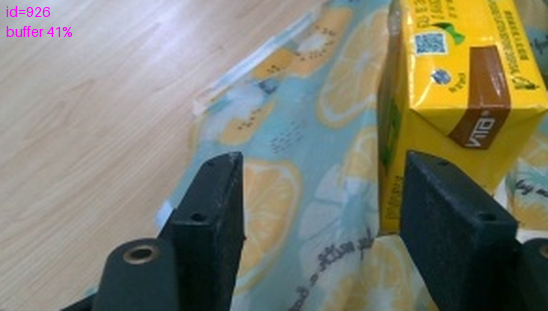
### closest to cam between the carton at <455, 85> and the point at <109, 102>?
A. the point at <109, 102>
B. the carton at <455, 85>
B.

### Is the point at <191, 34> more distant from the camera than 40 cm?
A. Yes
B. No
B.

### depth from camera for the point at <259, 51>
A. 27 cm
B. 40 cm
A.

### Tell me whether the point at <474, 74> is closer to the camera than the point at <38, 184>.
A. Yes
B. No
A.

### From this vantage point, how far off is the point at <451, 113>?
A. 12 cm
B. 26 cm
A.

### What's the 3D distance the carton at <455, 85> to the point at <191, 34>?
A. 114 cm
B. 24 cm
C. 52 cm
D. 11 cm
B.

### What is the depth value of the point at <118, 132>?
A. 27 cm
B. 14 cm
A.

